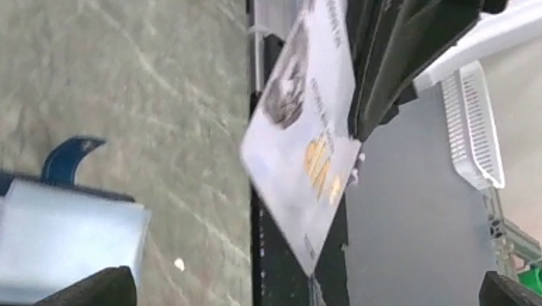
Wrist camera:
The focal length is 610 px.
**Question:** I'd like the distance from the camera to the card holder at 66,251. (in centimeters)
**Answer:** 37.7 cm

**Question:** Is point 118,23 at less than 30 cm from the camera? Yes or no?
**Answer:** no

**Question:** Which is closer to where the photo was taken from, point 419,246 or point 243,258?
**Answer:** point 243,258

**Question:** Looking at this photo, is point 385,201 or point 122,101 farther from where the picture was taken?
**Answer:** point 385,201

